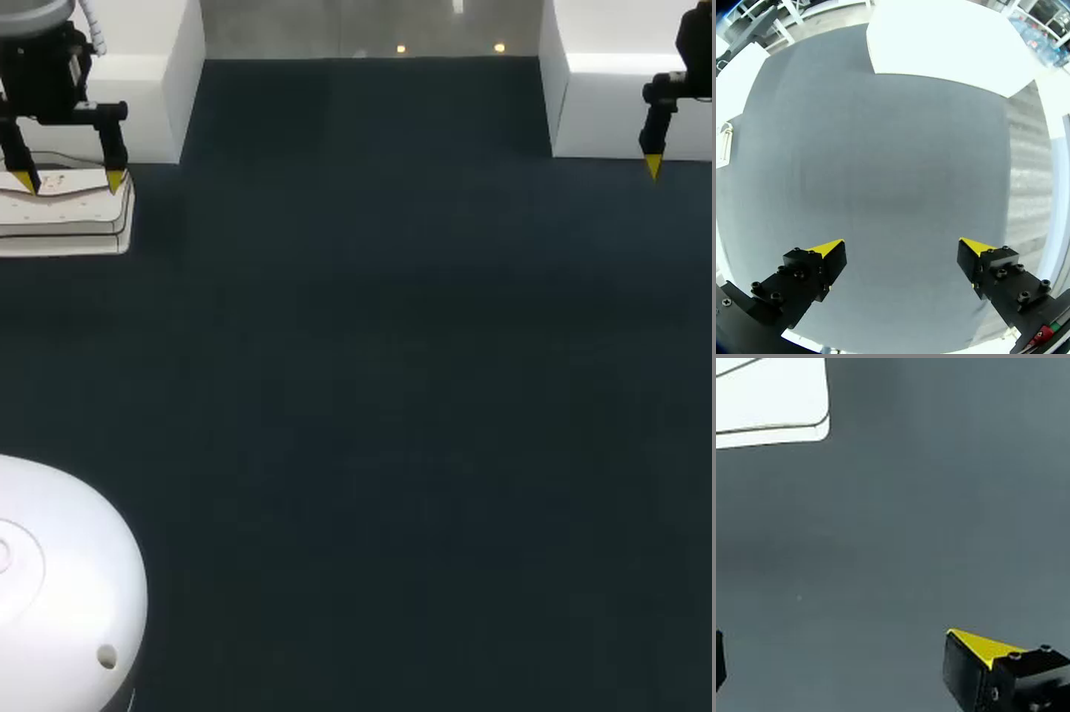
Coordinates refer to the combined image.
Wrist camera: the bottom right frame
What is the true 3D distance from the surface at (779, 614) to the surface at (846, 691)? 0.115 meters
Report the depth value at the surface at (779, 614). 0.309 meters
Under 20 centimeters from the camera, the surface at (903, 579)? No
